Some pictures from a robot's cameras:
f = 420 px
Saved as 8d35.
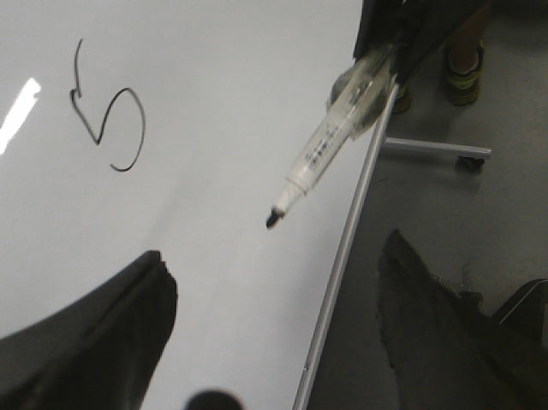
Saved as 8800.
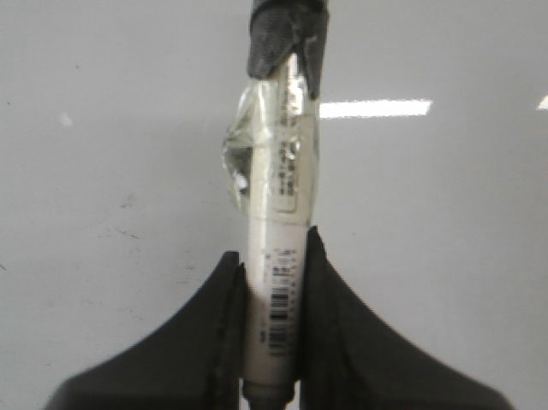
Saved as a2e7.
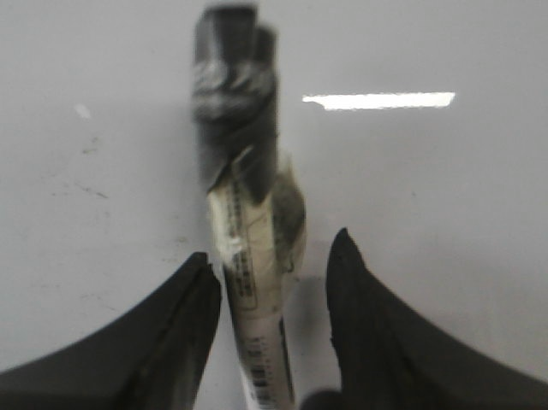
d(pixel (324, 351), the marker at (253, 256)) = 2.4 inches
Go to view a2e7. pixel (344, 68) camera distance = 5.1 inches
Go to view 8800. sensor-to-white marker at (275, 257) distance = 4.0 inches
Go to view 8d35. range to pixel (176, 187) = 15.1 inches
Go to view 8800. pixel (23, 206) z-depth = 7.3 inches
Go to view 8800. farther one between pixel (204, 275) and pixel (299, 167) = pixel (204, 275)
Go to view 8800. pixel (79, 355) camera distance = 7.7 inches
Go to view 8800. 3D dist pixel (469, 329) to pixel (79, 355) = 7.3 inches
